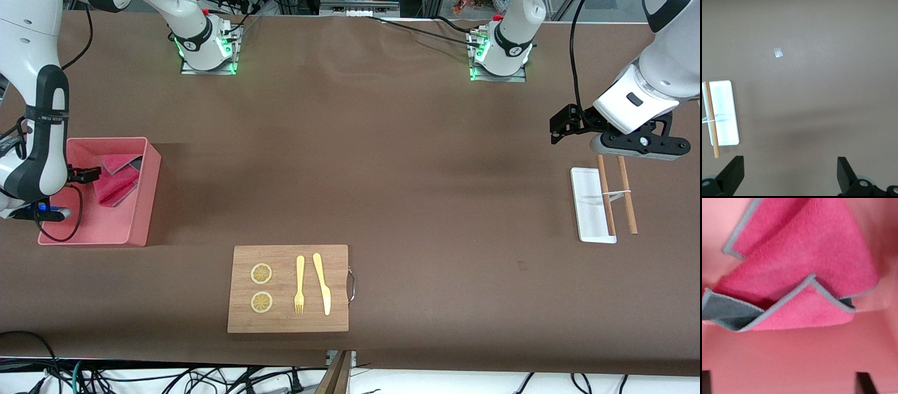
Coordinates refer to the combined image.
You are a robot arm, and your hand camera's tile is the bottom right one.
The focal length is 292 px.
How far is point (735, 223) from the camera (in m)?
0.254
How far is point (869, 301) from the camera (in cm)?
32.8
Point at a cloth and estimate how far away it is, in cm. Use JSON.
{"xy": [800, 261], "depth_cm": 26.5}
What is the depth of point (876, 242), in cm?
27.7
